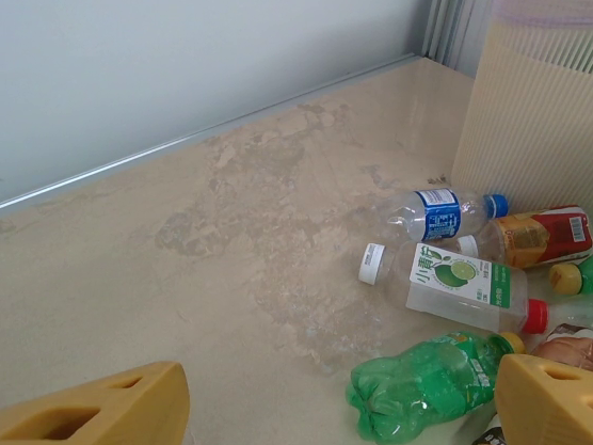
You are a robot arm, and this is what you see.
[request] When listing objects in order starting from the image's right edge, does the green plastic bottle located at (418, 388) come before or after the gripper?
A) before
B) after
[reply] A)
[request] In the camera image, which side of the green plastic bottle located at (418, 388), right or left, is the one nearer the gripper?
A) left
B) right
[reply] A)
